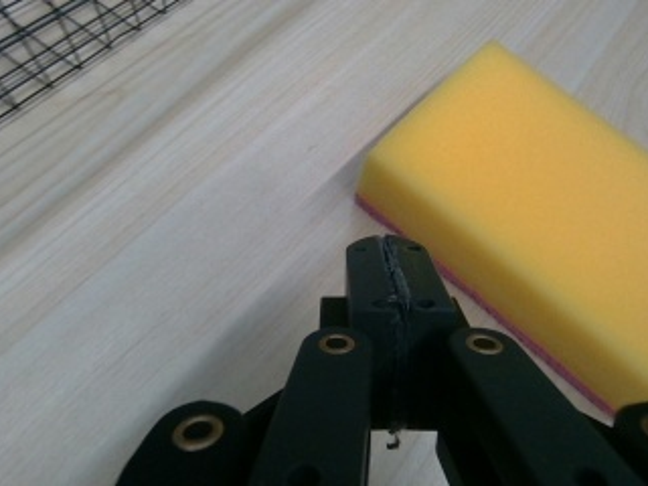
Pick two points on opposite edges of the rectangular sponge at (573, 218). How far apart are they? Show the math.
True size ~ 7.4 cm
Edge pixels: (501, 320), (631, 139)
Size in the image = sqrt((631 - 501)**2 + (320 - 139)**2) = 223 px
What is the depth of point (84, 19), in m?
0.170
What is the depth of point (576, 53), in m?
0.202
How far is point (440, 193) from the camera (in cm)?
12.6
